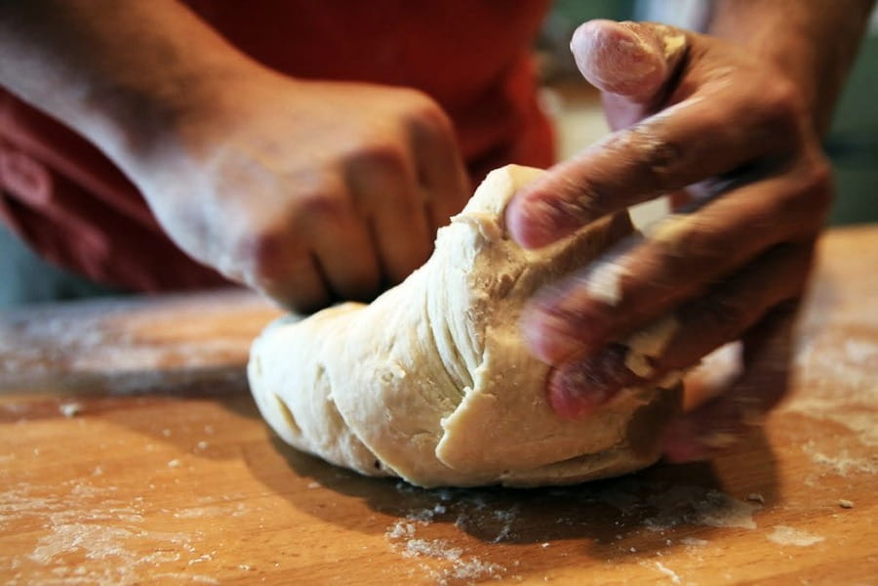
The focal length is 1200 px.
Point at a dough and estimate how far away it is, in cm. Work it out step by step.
Pixel: (453, 368)
Edge pixels: (248, 374), (675, 383)
Size in the image = √((675 − 248)² + (383 − 374)²) = 427 px
Physical size ≈ 20.0 cm
Distance = focal length × physical size ÷ size in the image = 1200 × 20.0 ÷ 427 = 56.2 cm
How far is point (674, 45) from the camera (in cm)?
54.9
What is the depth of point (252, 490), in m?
0.592
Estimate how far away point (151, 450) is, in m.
0.636
